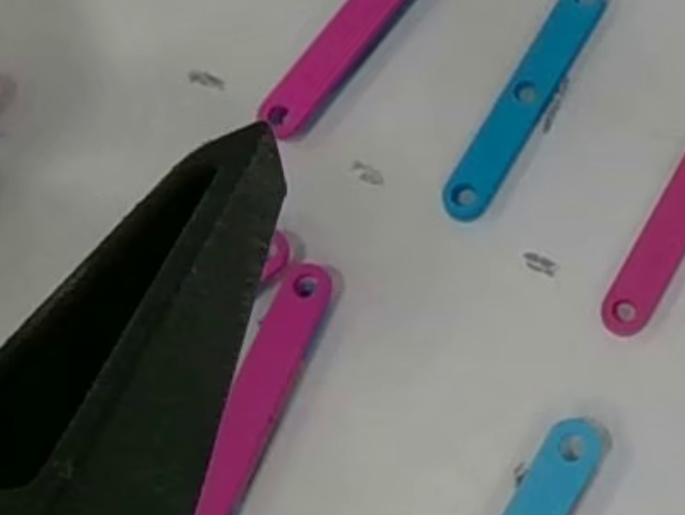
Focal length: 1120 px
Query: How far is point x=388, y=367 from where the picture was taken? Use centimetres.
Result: 43.6 cm
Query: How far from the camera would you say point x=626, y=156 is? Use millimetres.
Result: 433 mm
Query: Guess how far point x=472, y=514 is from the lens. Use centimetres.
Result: 40.7 cm
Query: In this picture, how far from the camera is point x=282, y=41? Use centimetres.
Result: 49.9 cm
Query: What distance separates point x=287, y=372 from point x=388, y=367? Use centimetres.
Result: 3.7 cm
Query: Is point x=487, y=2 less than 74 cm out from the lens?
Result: yes
